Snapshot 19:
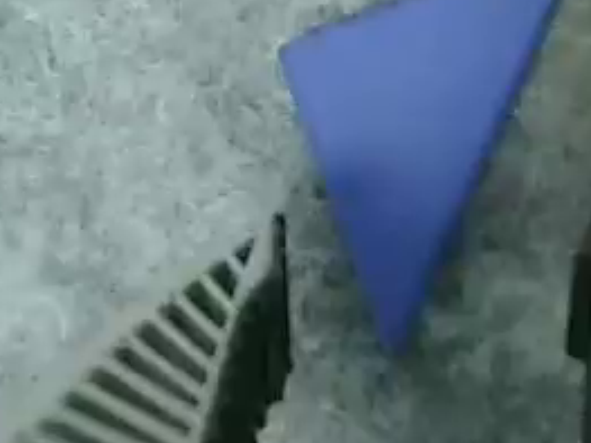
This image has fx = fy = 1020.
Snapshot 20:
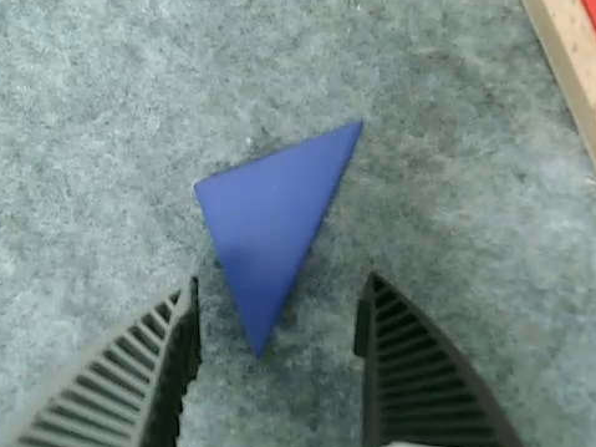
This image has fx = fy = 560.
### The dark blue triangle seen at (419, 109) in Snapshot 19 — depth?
Looks like 12cm.

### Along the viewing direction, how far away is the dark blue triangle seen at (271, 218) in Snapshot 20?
Looks like 13cm.

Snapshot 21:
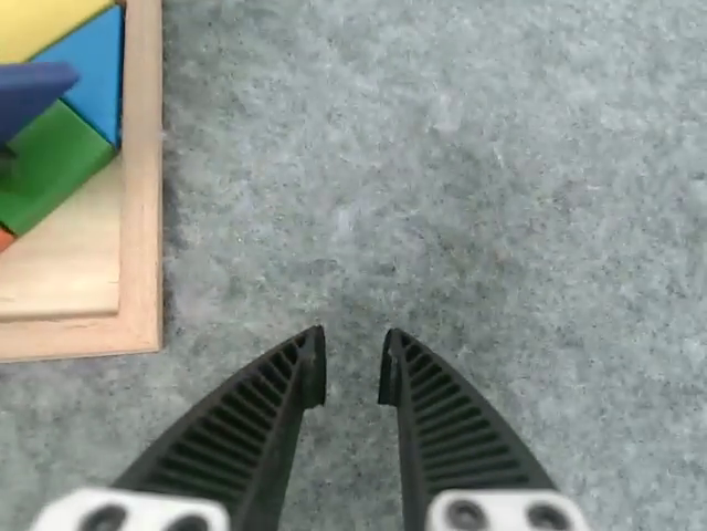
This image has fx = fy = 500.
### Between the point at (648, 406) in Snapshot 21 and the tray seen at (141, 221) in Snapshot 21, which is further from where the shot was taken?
The point at (648, 406) in Snapshot 21 is deeper.

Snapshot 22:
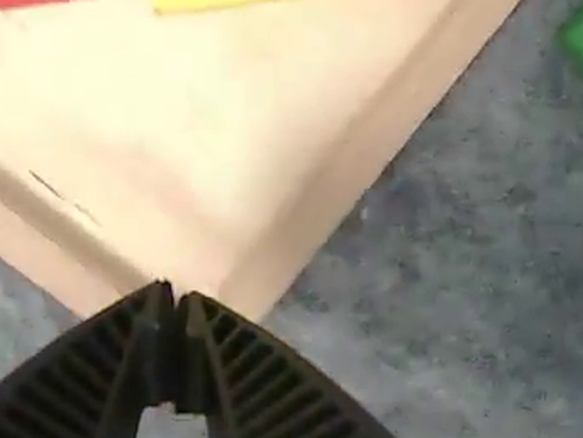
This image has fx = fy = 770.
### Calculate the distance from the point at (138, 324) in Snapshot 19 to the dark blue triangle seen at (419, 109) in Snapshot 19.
Roughly 4cm.

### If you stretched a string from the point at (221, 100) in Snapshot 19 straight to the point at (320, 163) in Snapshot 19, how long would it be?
2cm

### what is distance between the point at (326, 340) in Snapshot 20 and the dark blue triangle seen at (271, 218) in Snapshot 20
Looks like 3cm.

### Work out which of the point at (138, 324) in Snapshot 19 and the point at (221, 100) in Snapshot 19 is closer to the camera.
Closer: the point at (138, 324) in Snapshot 19

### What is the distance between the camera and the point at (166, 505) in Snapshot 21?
7cm, roughly.

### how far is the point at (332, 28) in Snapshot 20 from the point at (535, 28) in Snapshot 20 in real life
My estimate is 5cm.

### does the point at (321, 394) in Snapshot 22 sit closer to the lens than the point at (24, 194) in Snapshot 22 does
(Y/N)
Y

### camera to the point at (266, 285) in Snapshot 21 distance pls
Approximately 16cm.

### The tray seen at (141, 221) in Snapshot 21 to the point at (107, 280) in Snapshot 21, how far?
Somewhere around 2cm.

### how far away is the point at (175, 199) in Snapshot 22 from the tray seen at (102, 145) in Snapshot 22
2cm or so.

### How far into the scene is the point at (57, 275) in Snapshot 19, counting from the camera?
Its depth is about 14cm.

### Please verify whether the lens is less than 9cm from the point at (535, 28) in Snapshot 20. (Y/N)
N

